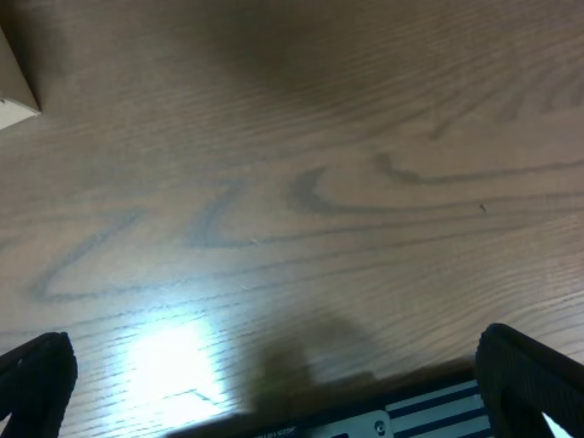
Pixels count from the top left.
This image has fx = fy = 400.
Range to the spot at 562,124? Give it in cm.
Around 37.1 cm
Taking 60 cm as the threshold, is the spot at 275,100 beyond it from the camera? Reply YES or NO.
NO
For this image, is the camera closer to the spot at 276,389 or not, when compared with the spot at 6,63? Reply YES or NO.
NO
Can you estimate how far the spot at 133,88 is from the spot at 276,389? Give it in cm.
Around 28.1 cm
